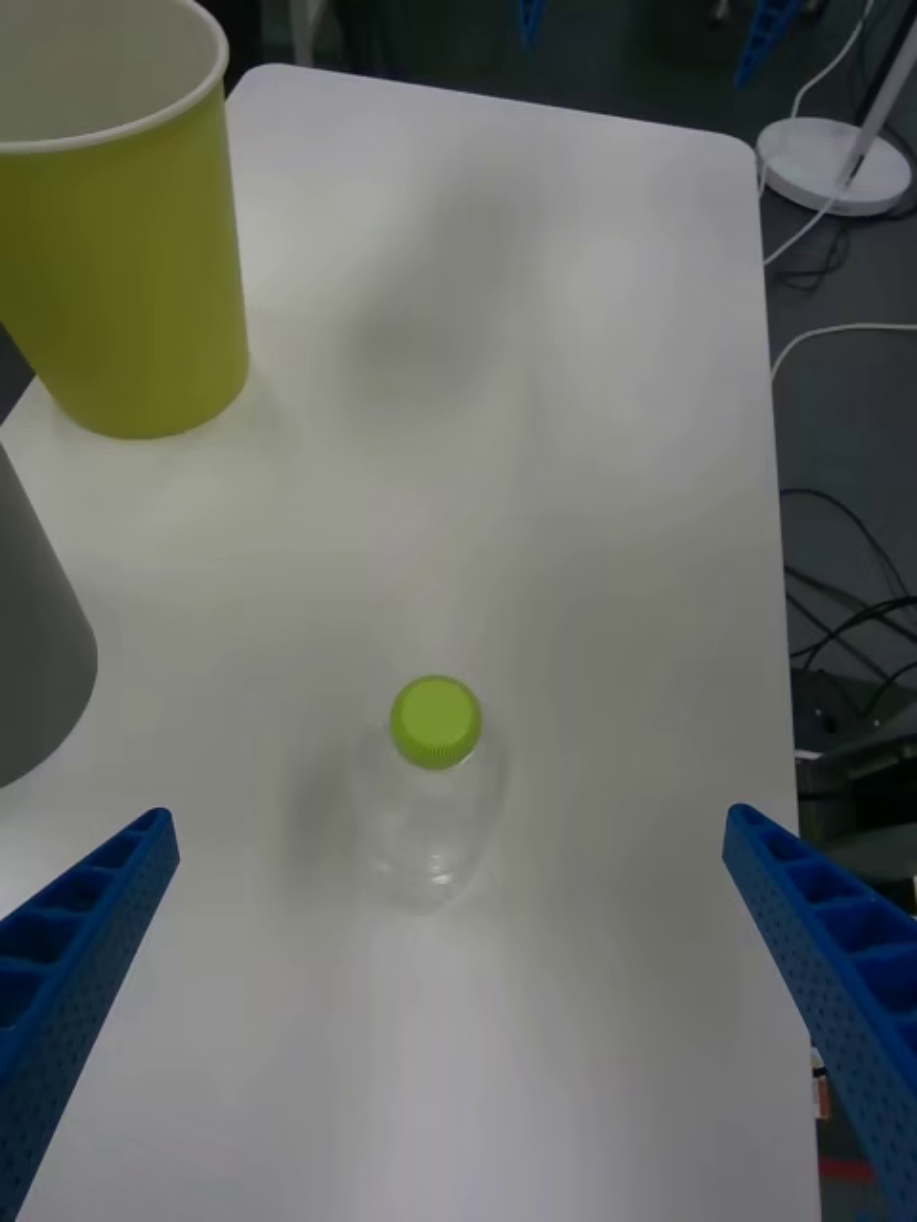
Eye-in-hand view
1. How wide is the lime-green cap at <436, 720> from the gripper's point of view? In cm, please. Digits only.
3.0
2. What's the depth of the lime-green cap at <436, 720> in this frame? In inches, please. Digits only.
9.9
